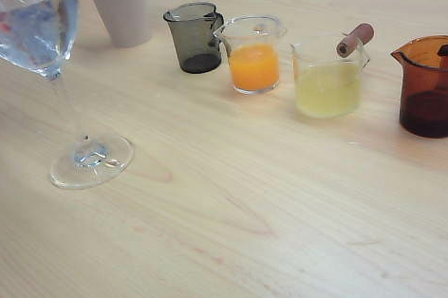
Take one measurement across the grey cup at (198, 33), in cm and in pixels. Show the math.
Actual size ~ 8.4 cm
Opposite edges: (188, 3), (211, 71)
Size in the image = sqrt((211 - 188)**2 + (71 - 3)**2) = 72 px
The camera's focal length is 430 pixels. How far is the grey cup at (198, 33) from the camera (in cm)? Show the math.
Distance from the camera = focal length * actual size / size in the image = 430 * 8.4 / 72 = 50.2 cm
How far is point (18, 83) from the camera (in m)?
0.535
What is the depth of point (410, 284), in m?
0.245
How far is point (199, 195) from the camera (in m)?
0.328
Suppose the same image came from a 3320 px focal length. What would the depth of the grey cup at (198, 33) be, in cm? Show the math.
Distance from the camera = focal length * actual size / size in the image = 3320 * 8.4 / 72 = 387.3 cm
